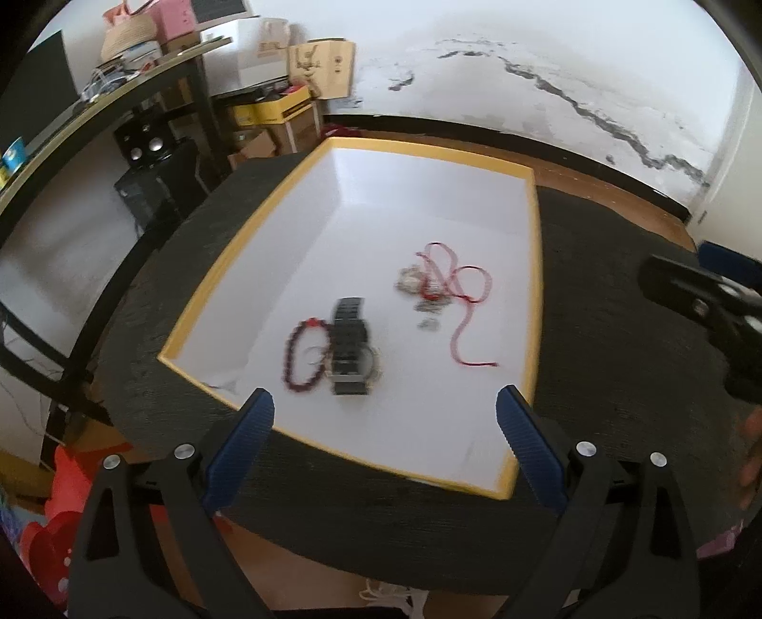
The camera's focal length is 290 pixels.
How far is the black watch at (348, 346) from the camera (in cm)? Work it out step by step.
Physical span ≈ 2.8 cm
Opposite edges: (330, 346), (367, 346)
Span in the image = 367 − 330 = 37 px
Depth = focal length × physical span ÷ span in the image = 290 × 2.8 ÷ 37 = 21.9 cm
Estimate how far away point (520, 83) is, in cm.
100.4
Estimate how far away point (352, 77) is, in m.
1.222
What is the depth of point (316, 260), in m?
0.342
